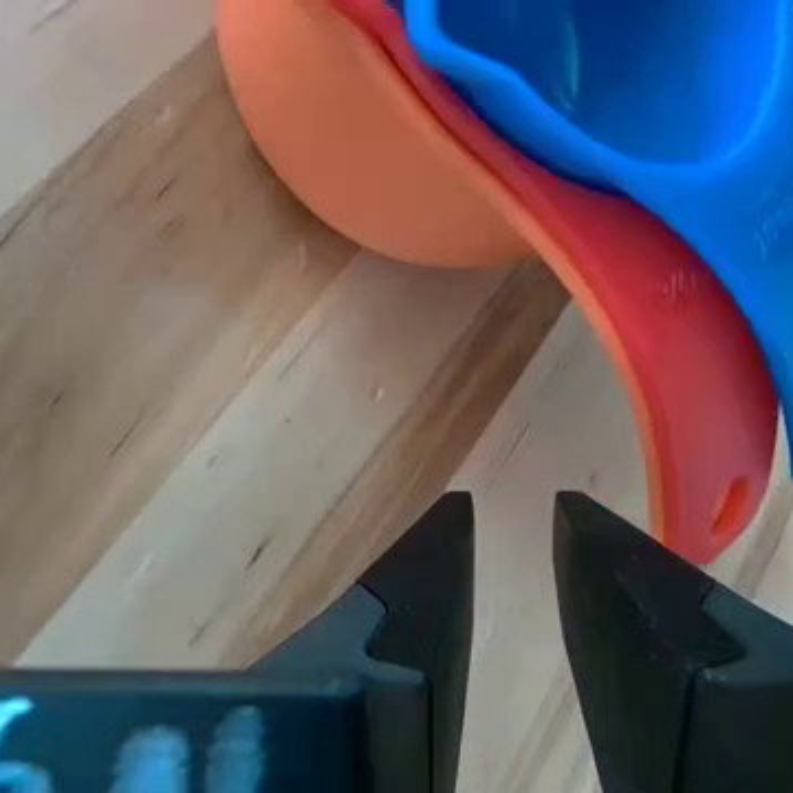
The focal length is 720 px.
Which way should the end effector shift to line up with the blue measuring cup at (650, 91), left or right? -> right
The blue measuring cup at (650, 91): still ahead of the fingertips after they advance 5 cm in the direction they face? (Y/N) -> N
In the gripper's camera frame: up or down to point at the blue measuring cup at (650, 91)? -> up
